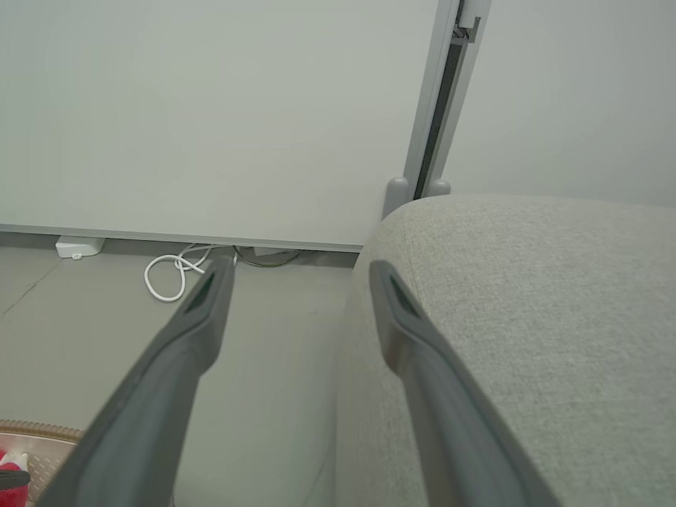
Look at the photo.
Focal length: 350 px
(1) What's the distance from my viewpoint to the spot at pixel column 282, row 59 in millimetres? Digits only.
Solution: 533
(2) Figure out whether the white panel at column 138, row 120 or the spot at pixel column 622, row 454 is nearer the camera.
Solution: spot at pixel column 622, row 454
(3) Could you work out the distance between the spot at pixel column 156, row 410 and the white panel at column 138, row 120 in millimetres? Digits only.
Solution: 666
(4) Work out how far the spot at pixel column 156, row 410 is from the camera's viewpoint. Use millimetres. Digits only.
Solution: 60
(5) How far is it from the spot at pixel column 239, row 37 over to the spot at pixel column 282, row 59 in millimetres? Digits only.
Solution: 74
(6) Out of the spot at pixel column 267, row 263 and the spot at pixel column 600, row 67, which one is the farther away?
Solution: spot at pixel column 267, row 263
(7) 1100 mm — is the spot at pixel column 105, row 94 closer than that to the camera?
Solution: Yes
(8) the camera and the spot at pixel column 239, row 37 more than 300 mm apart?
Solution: Yes
